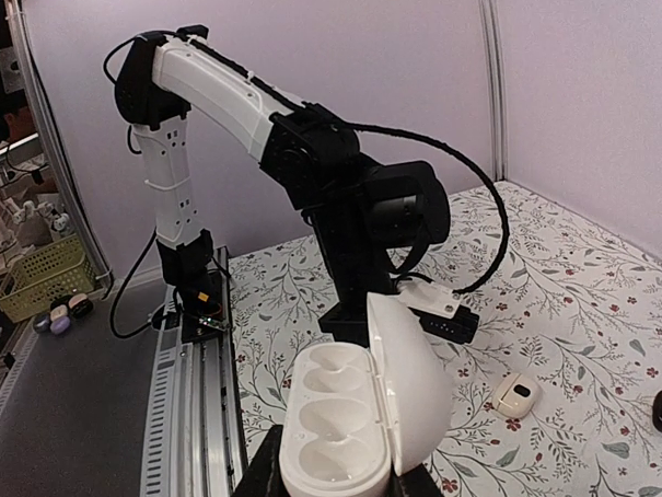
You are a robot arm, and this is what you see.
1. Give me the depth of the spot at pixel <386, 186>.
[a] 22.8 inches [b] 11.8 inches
b
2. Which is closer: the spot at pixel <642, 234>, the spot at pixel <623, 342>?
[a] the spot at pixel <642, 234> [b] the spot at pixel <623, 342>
b
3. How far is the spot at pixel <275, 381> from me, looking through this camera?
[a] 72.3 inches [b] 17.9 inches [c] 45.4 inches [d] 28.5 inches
b
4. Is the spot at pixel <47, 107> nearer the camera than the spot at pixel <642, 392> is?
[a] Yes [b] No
b
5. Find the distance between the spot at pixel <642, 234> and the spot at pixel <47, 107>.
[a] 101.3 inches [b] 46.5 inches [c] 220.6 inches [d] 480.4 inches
b
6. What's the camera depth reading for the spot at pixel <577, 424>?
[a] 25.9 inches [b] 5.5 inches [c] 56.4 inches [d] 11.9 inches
d
